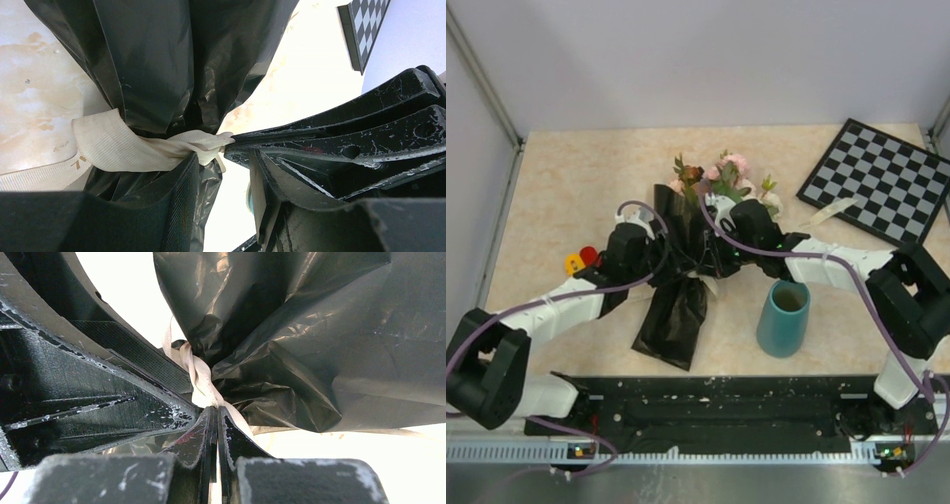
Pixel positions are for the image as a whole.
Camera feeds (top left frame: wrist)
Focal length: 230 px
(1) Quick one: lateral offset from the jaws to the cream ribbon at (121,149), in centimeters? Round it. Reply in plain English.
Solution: Approximately 6 centimetres left.
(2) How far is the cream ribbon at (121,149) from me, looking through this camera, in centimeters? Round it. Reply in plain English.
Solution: Looks like 13 centimetres.
